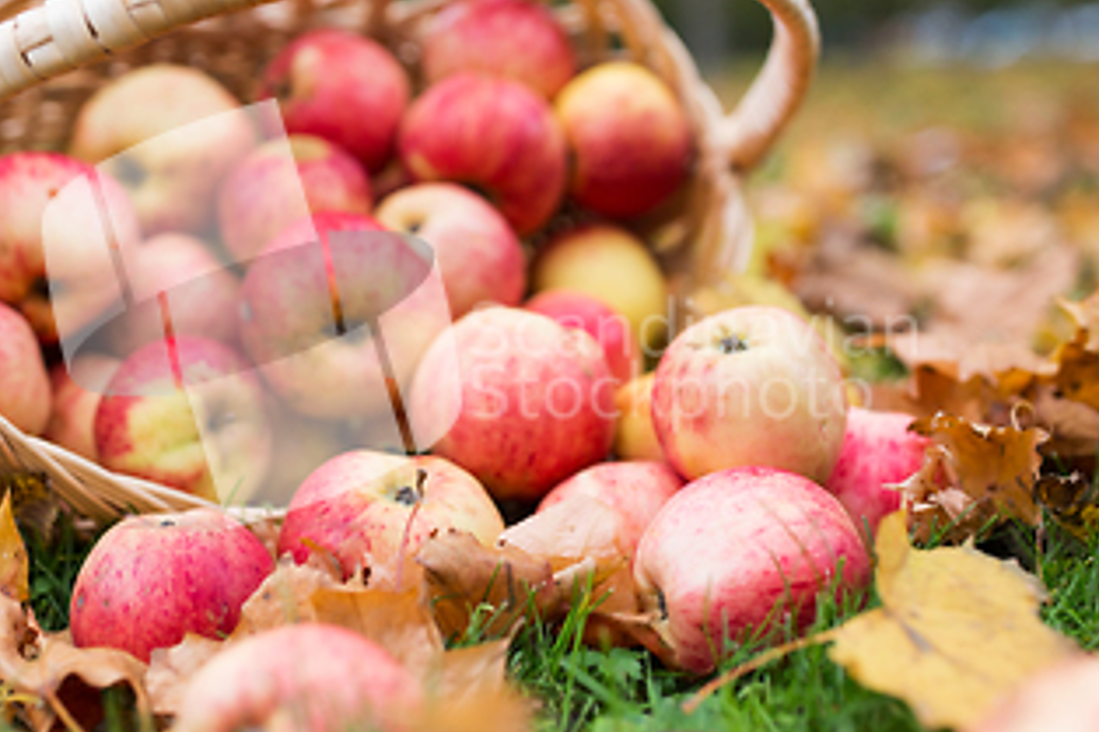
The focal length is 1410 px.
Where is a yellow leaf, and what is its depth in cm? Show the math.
Location: (946, 628)
Endpoints: (841, 625), (1076, 653)
Size in the image = sqrt((1076 - 841)^2 + (653 - 625)^2) = 237 px
Real size ≈ 6.6 cm
Distance from the camera = focal length * real size / size in the image = 1410 * 6.6 / 237 = 39.3 cm
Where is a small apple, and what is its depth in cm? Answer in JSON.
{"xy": [281, 719], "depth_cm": 36.8}
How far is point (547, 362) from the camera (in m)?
0.582
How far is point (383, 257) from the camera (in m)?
0.635
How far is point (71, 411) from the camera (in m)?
0.635
